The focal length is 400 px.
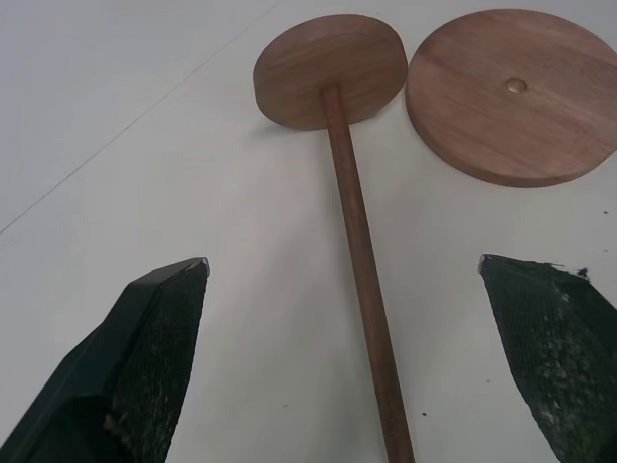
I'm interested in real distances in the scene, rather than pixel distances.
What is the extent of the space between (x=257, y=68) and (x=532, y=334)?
0.191 metres

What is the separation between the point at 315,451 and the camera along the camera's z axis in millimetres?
187

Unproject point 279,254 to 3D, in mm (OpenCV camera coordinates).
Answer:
(-17, 13, 231)

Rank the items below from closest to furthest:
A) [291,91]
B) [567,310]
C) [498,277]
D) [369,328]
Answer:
1. [567,310]
2. [498,277]
3. [369,328]
4. [291,91]

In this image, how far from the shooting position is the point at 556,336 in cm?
7.1

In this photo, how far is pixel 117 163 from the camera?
27.6 cm

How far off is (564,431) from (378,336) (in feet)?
0.352

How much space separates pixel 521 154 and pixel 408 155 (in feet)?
0.216

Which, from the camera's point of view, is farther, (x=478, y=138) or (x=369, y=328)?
(x=478, y=138)

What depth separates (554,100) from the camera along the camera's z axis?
24.5 cm

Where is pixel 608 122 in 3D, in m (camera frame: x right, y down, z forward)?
(0.181, -0.066, 0.235)

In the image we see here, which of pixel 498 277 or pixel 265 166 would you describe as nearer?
pixel 498 277

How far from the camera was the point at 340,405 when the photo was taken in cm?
19.4

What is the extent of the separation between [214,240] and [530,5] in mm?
295

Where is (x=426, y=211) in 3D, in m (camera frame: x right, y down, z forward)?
(0.070, -0.012, 0.235)

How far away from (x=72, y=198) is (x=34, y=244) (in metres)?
0.038

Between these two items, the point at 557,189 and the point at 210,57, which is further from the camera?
the point at 210,57

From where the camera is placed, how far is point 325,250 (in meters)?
0.230

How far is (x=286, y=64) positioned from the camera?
0.210 m

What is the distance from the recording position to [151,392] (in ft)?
0.221

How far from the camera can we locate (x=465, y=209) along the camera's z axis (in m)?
0.234

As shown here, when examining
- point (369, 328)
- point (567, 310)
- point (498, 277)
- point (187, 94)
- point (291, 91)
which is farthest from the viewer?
point (187, 94)

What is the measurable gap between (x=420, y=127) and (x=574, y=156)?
9.0cm
